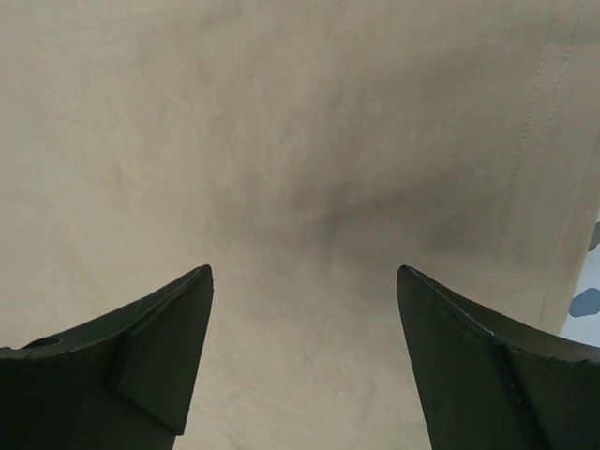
Would you say the spot at pixel (389, 79) or the spot at pixel (217, 117) is farther from the camera?

The spot at pixel (217, 117) lies farther out.

Would you say the spot at pixel (216, 421) or the spot at pixel (504, 225) is farther from the camera?

The spot at pixel (216, 421) lies farther out.

Would you say the spot at pixel (577, 94) or the spot at pixel (248, 422) is farther from the camera?

The spot at pixel (248, 422) lies farther out.

At what distance from the camera does the spot at pixel (314, 315) appear? Round it.

It's roughly 20 centimetres from the lens.

The spot at pixel (504, 225) to the spot at pixel (577, 94), how far? Round it.

Roughly 5 centimetres.

